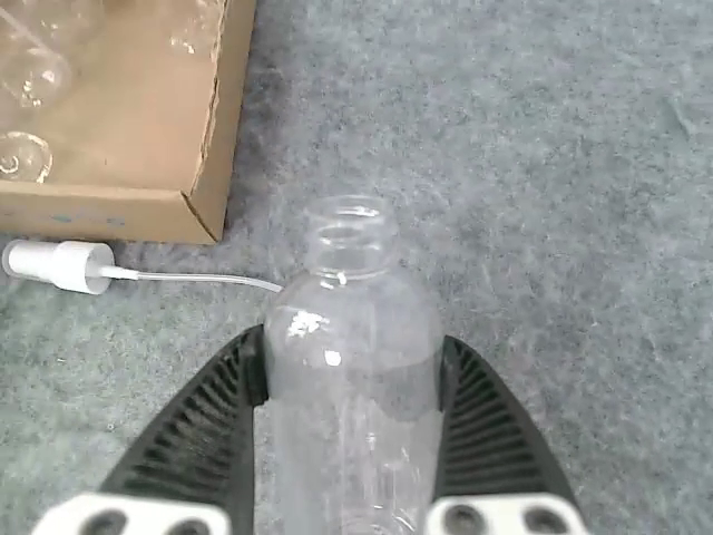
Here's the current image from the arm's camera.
Can you tell how far the point at (182, 94) is from the camera? Measure in millimeters.
279 mm.
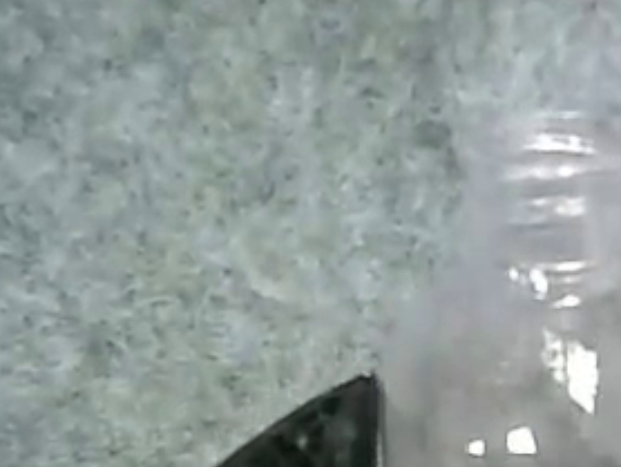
Can you tell how far the point at (170, 43) is from the camera? Measure in millimeters.
131 mm.
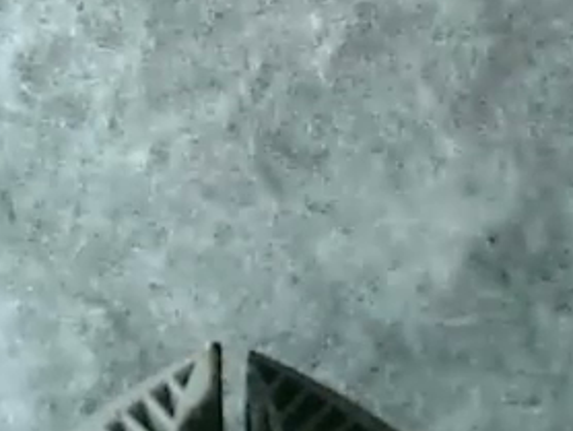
Can you tell how far the point at (205, 170) is from the camera? Measure in millimeters.
154 mm.
